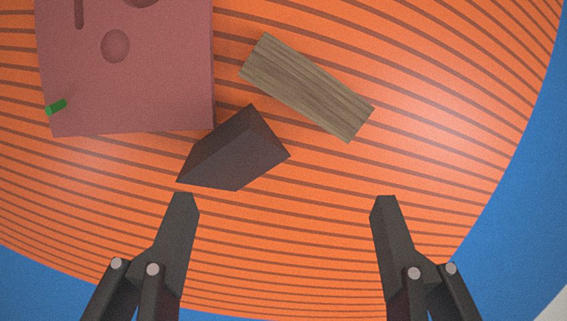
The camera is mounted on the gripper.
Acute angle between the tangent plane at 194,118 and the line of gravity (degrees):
90
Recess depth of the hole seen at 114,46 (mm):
4
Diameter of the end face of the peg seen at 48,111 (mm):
6
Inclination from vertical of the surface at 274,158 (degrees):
43
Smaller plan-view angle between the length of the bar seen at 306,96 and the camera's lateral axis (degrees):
34
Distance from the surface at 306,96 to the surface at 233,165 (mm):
54
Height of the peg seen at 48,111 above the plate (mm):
17
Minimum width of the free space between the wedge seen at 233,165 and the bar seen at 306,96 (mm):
13
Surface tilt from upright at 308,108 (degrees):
90
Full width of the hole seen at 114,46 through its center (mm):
20
